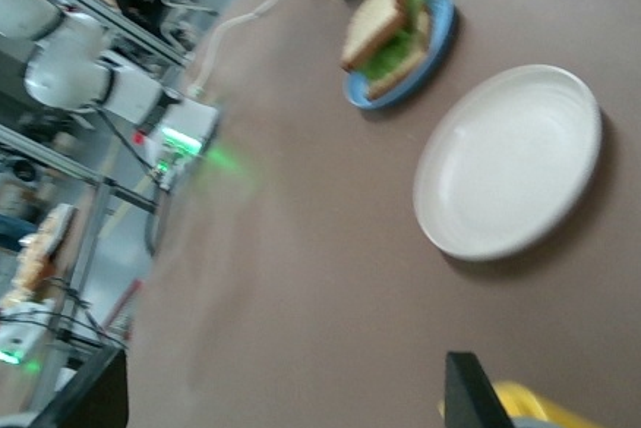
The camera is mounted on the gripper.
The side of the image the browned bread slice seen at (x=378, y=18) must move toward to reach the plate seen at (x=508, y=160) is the right.
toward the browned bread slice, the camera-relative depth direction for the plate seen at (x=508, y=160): farther
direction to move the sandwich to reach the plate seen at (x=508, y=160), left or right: right
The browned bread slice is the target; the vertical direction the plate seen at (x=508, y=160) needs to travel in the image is up.
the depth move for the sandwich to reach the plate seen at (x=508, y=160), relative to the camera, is closer
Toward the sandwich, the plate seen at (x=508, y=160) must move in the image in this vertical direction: up.
